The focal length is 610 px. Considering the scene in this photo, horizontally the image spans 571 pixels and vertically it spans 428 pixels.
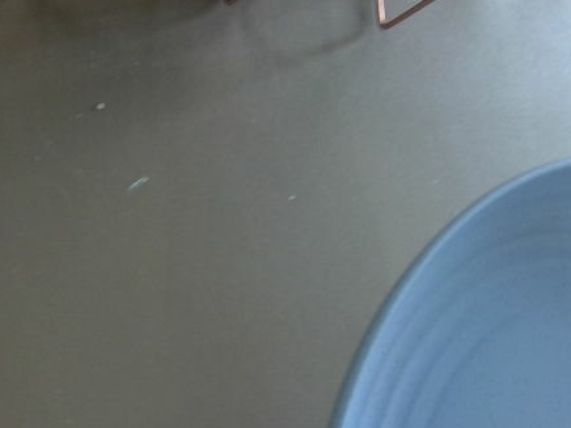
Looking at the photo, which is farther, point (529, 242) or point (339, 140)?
point (339, 140)

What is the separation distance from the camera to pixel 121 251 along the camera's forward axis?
248 mm

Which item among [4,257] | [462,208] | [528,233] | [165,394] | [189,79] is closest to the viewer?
[528,233]

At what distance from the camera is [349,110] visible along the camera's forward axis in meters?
0.314

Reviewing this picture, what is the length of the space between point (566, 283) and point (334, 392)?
12.6 centimetres

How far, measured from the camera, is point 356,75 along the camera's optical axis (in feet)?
1.046

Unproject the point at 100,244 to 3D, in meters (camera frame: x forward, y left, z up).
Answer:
(0.244, 0.075, -0.012)

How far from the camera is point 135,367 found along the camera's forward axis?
0.245 meters

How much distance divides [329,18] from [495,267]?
173mm

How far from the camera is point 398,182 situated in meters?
0.325

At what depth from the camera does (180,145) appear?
26.6cm

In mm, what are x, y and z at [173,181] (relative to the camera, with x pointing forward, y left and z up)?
(263, 48, 14)

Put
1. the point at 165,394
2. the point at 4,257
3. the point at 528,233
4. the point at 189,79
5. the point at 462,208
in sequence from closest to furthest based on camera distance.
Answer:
the point at 528,233 → the point at 4,257 → the point at 165,394 → the point at 189,79 → the point at 462,208

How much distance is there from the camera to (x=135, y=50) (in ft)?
0.857

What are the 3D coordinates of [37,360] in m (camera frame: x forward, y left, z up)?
(0.227, 0.094, -0.056)

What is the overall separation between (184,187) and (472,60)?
0.643 feet

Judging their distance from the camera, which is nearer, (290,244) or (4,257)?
(4,257)

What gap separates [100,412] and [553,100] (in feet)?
1.069

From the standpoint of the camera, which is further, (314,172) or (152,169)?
(314,172)

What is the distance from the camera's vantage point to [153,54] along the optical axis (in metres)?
0.265

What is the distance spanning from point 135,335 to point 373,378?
11.8 centimetres

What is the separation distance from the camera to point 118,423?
23.9 centimetres

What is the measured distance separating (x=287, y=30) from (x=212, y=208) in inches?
3.85
